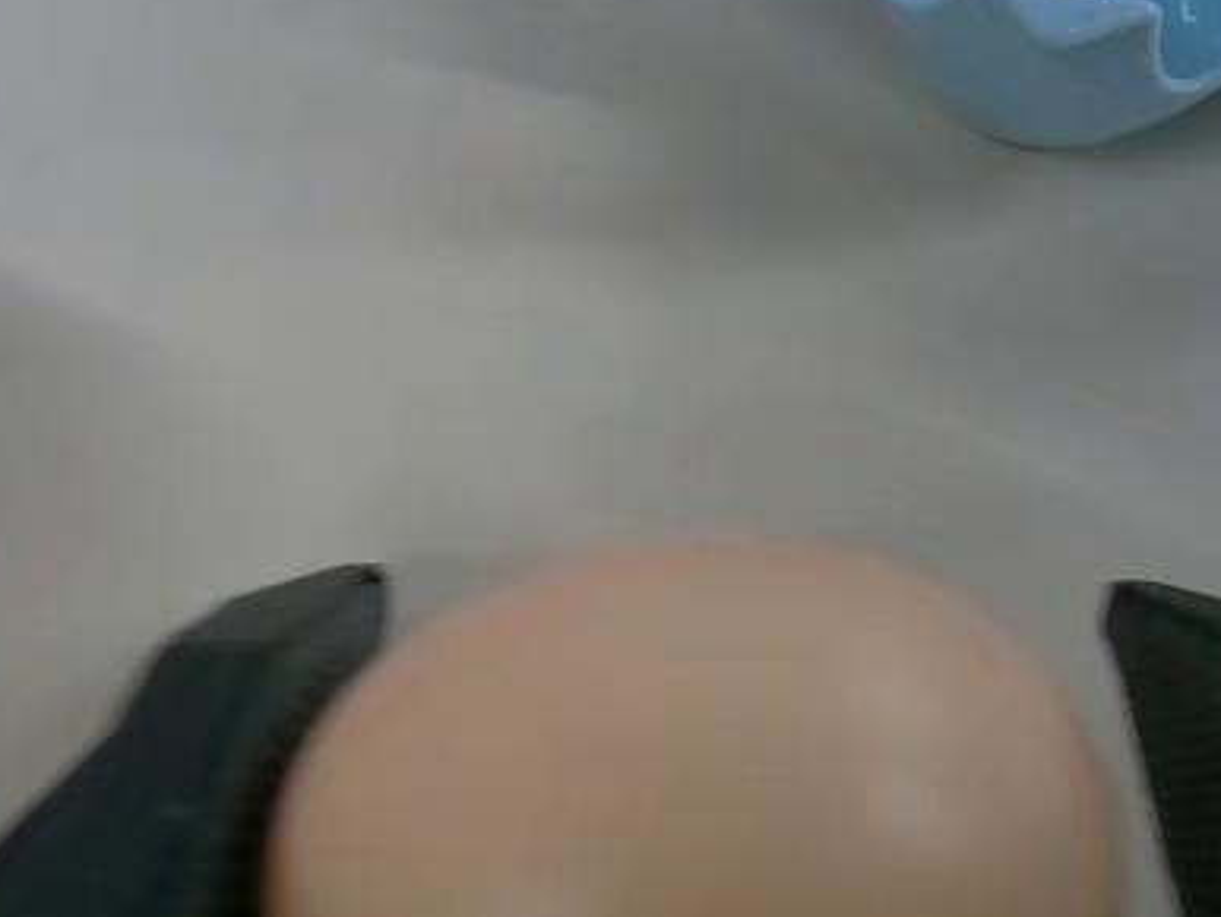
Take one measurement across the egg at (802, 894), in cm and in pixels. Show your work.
Real size ≈ 5.0 cm
Endpoints: (267, 894), (1121, 894)
Apparent size = 1121 − 267 = 854 px
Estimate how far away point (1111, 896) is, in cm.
7.4
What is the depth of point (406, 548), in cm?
11.0
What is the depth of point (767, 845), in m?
0.065
